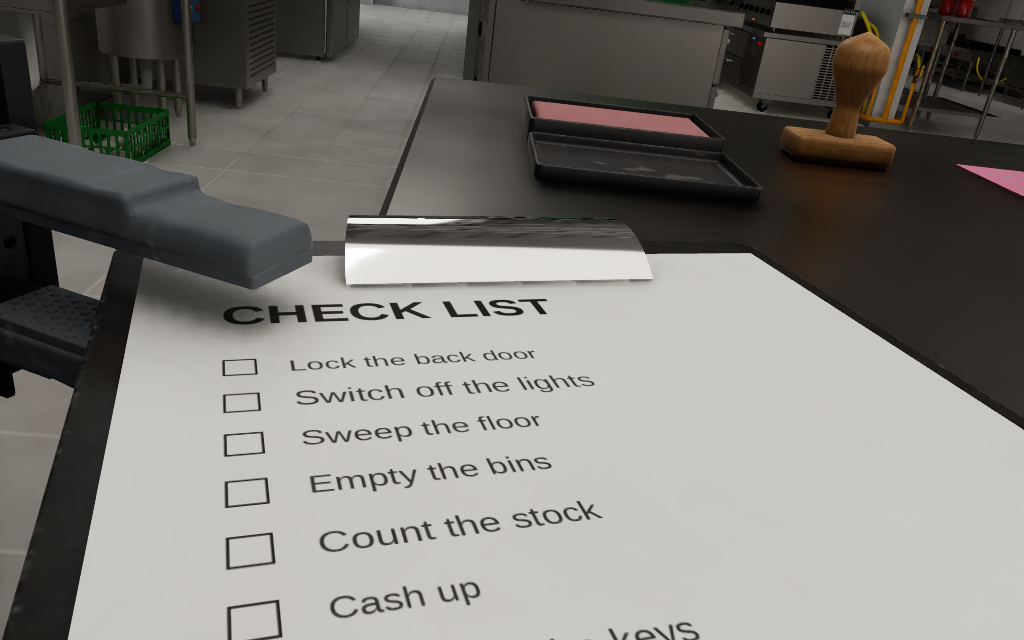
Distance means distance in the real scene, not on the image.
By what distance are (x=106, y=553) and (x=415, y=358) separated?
8.6 cm

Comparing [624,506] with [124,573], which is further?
[624,506]

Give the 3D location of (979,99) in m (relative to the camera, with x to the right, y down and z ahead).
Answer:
(5.524, -2.606, 9.496)

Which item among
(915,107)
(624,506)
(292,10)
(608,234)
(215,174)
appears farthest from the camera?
(915,107)

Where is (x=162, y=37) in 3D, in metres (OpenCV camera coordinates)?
(-1.626, -1.314, 3.739)

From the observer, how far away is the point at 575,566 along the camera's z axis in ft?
0.45

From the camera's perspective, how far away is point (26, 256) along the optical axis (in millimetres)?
254

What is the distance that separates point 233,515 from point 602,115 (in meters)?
0.39

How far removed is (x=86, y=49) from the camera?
158.18 inches

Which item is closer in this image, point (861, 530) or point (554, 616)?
point (554, 616)

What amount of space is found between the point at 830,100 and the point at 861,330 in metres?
7.08

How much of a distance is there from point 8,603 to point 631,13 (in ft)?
6.67

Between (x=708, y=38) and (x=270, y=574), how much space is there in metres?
2.47

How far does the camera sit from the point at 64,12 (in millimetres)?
2390

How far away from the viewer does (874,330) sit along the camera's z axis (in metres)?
0.25

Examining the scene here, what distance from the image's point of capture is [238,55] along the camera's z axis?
14.065 ft

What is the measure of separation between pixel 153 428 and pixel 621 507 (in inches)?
3.67

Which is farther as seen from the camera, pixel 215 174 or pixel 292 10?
pixel 292 10

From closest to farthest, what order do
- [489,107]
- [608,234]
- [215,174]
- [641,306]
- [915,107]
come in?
[641,306] < [608,234] < [489,107] < [215,174] < [915,107]

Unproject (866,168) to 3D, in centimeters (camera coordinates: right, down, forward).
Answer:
(21.7, -9.3, 49.2)

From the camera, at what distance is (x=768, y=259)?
0.998 feet

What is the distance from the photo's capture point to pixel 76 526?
134 millimetres

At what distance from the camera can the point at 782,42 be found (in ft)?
20.80
